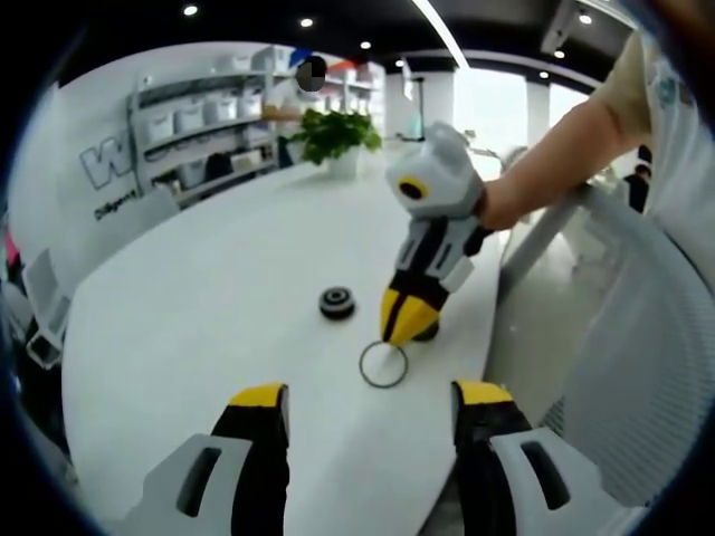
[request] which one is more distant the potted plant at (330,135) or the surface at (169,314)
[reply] The potted plant at (330,135).
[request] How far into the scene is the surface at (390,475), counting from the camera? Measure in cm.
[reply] Around 13.1 cm.
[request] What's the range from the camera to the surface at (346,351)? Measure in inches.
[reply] Around 9.2 in.
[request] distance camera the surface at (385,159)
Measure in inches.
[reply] Around 49.6 in.
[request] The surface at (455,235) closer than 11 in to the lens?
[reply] Yes.
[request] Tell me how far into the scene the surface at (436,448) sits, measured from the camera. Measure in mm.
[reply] Around 146 mm.
